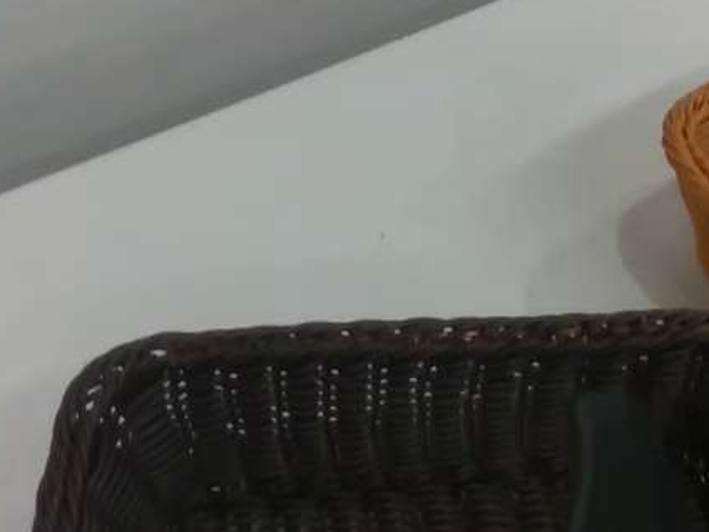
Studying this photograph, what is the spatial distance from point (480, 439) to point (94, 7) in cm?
30.4

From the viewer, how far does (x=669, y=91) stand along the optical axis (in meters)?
0.641

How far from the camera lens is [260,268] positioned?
0.557 m

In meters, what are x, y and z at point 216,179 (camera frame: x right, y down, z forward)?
(-0.079, -0.050, 0.596)

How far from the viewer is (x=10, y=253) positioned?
0.570 m

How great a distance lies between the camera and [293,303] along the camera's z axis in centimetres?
54.4

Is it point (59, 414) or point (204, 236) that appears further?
point (204, 236)

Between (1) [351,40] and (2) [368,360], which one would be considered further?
(1) [351,40]

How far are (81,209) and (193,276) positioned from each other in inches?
3.24

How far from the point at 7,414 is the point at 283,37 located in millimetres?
273

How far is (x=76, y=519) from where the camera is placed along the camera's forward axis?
37.4cm

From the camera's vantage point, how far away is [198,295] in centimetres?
54.8

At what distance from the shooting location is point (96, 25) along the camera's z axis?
1.846 feet

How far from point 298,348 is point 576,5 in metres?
0.398

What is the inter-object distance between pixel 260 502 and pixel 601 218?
250mm

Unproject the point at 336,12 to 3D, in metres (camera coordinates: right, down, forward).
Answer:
(-0.011, -0.158, 0.638)

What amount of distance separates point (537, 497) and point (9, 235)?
319 millimetres

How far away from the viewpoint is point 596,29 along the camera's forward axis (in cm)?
67.5

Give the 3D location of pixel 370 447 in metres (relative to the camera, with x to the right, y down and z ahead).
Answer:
(0.007, 0.079, 0.450)

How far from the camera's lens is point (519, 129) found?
0.620 m

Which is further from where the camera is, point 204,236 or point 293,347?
point 204,236
